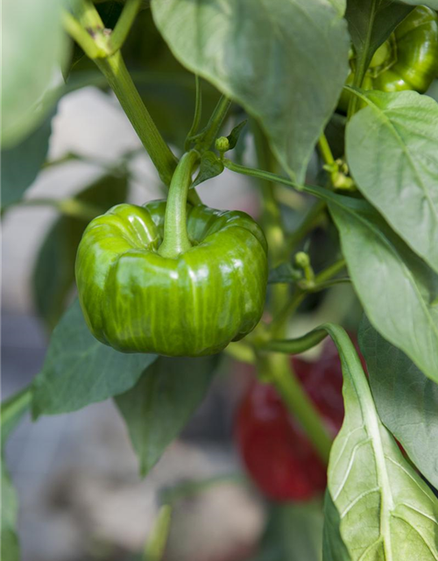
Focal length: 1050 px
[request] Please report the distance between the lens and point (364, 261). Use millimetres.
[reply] 381 millimetres, roughly.
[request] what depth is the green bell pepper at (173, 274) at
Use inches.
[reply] The green bell pepper at (173, 274) sits about 15 inches away.
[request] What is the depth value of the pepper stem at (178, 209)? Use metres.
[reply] It's 0.39 metres away.
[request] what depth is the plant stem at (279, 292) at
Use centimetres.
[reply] Maybe 56 centimetres.
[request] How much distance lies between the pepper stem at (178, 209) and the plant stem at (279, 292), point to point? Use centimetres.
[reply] The distance is about 18 centimetres.
